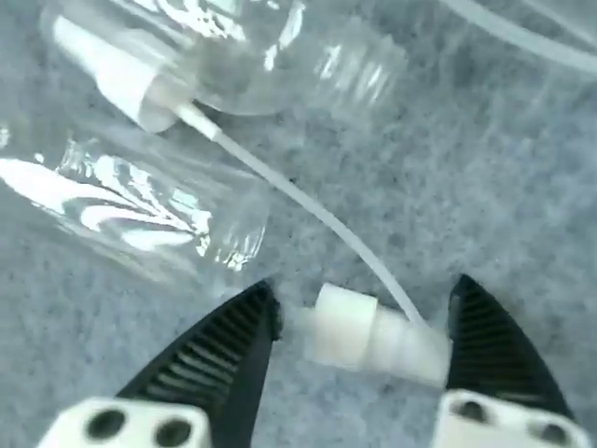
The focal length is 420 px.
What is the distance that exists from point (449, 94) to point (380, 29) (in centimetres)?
2.3

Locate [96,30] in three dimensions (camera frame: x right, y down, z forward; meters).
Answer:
(-0.059, -0.057, 0.124)

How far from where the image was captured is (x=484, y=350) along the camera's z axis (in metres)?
0.091

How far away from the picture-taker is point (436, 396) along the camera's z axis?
134mm

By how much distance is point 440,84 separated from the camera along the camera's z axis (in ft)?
0.331

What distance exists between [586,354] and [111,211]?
159 millimetres

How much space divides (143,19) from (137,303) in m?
0.107

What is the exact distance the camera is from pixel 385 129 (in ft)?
0.360

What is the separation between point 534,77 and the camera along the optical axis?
9.3cm

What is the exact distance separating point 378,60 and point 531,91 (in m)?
0.035

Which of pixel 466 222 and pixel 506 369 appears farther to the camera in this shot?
pixel 466 222

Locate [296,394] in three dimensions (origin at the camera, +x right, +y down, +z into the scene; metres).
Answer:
(0.000, 0.064, 0.158)

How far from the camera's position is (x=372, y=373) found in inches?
5.53

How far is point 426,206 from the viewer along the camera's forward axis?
113 mm

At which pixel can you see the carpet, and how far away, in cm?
[485,168], 10.4 cm

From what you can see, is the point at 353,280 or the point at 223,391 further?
the point at 353,280

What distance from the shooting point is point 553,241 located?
0.104 metres

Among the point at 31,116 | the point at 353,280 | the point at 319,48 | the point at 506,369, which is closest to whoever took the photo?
the point at 506,369
